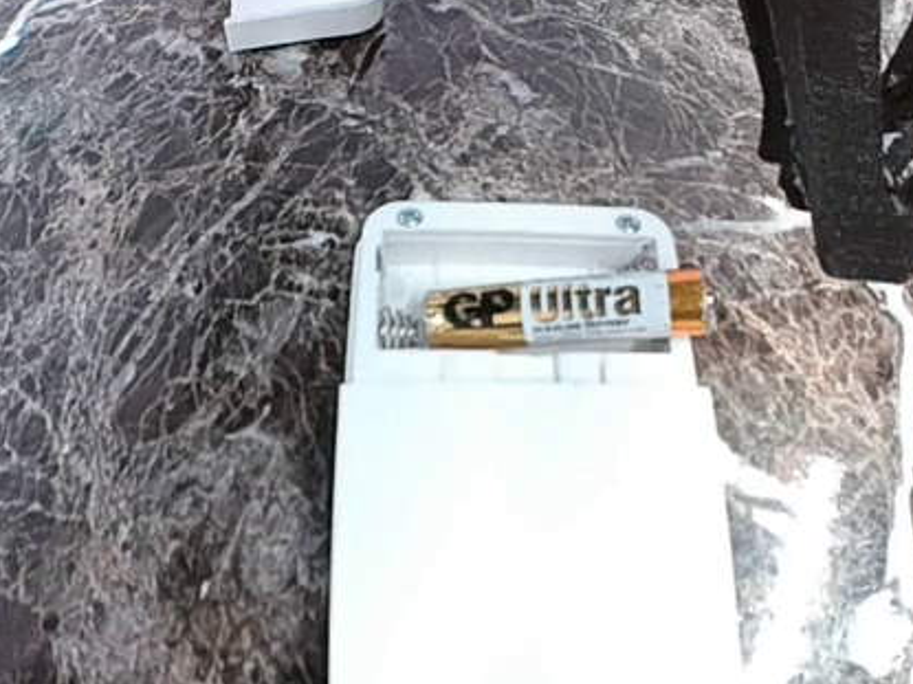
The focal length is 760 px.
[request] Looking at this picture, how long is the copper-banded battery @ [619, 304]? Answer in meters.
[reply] 0.041
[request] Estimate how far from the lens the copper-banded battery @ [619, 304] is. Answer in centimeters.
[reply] 10.7
